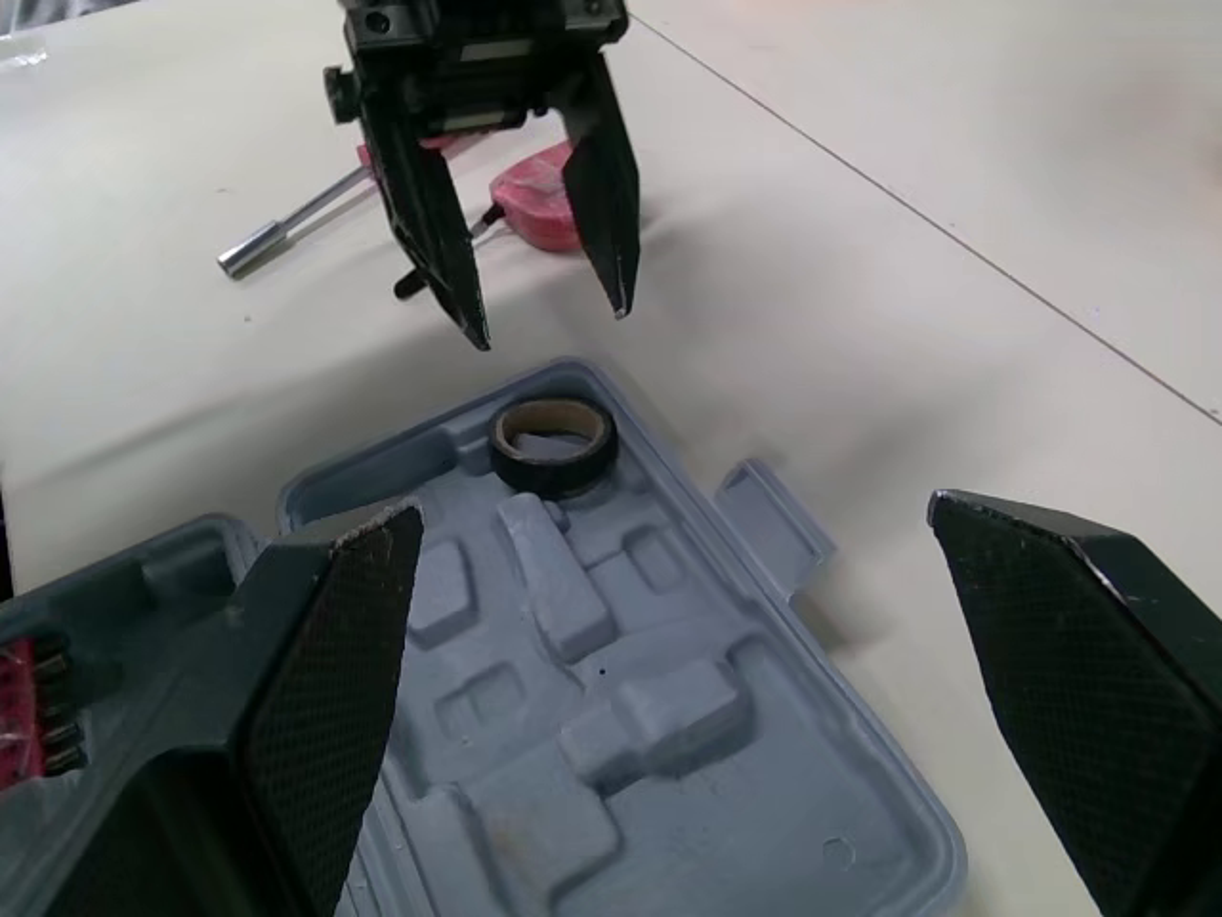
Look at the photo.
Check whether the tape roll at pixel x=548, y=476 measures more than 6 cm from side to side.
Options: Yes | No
No
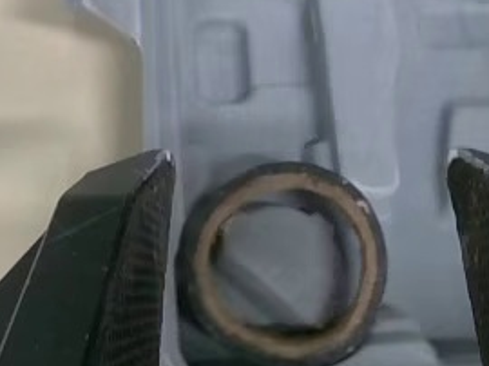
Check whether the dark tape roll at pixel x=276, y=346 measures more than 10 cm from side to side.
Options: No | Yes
No
